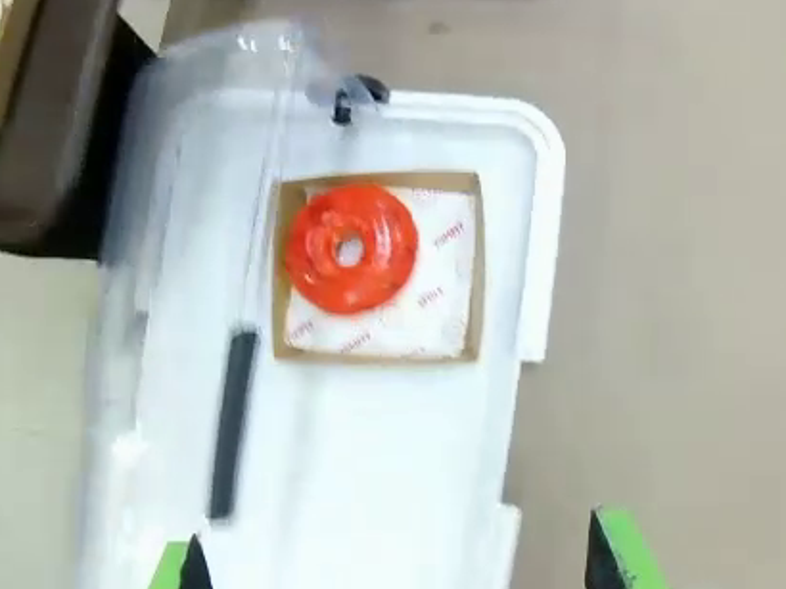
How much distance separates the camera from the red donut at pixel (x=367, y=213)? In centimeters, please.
46.6 centimetres.
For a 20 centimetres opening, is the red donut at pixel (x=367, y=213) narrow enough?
Yep.
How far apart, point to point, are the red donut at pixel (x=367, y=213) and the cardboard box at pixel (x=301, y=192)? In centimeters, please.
5.2 centimetres.
